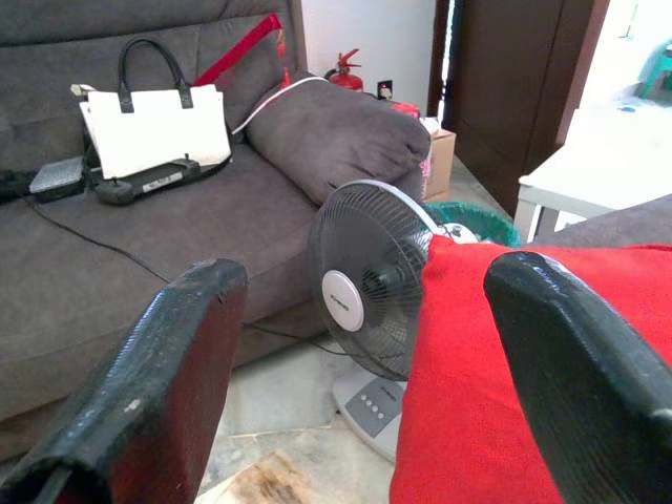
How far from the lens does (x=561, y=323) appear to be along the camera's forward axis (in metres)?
0.07

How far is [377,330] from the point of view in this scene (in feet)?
2.14

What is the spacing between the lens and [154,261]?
0.76 m

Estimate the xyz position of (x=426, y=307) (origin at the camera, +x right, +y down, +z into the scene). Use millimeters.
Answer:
(71, 45, 353)

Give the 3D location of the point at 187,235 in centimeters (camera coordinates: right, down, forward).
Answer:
(-28.6, -3.1, 79.2)

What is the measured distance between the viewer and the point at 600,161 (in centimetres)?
116.3

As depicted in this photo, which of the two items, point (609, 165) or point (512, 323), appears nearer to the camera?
point (512, 323)

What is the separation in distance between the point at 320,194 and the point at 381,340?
0.32 m

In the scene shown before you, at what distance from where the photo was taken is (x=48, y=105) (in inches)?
37.50

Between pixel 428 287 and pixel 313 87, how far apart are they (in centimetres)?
84.2

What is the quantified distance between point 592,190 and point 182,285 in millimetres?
1156

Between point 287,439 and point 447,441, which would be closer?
point 447,441

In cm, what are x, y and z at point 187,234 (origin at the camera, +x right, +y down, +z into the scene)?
(-28.6, -3.3, 79.4)

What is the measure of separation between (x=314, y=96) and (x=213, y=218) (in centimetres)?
40.7

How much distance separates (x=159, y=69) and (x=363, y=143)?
1.831ft

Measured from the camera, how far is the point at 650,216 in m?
0.52

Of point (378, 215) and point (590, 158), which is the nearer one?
point (378, 215)

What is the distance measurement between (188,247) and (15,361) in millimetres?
323

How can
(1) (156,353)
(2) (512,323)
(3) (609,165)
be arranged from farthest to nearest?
1. (3) (609,165)
2. (2) (512,323)
3. (1) (156,353)

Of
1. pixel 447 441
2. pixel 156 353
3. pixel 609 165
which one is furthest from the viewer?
pixel 609 165

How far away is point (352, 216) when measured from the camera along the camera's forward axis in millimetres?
655

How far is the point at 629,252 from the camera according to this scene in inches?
11.88

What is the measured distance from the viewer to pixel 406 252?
601 mm
